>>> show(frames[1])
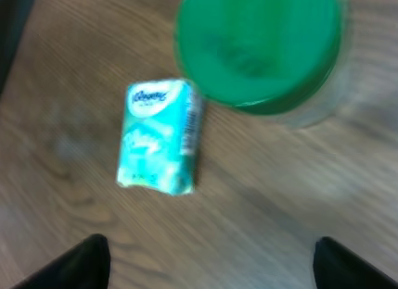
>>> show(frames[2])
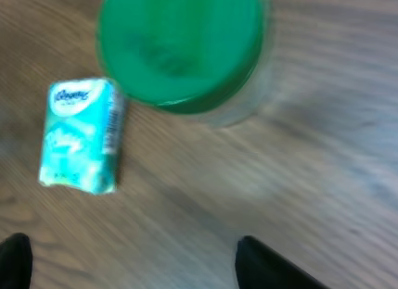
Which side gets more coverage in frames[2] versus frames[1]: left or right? Right
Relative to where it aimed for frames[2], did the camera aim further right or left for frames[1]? Left
